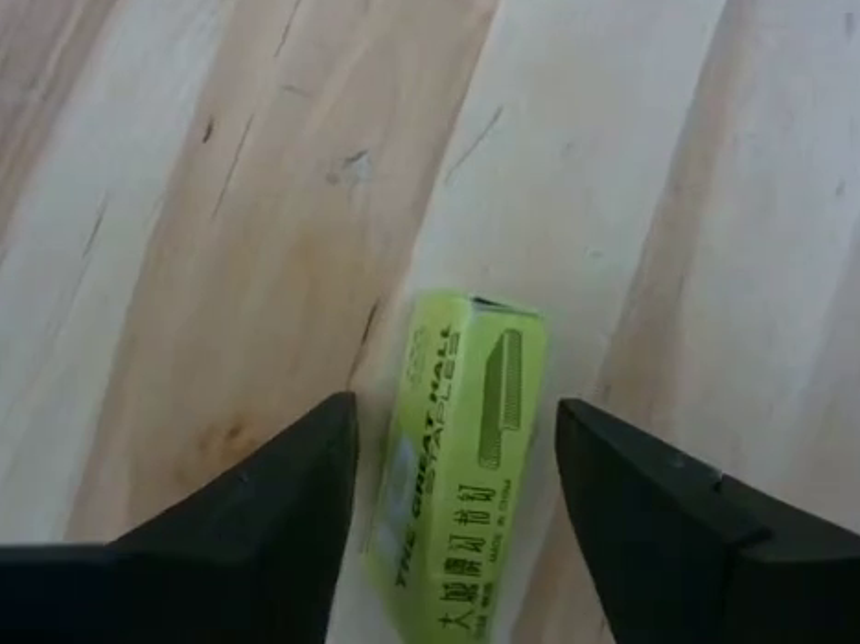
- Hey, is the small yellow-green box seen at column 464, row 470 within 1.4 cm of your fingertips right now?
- nope
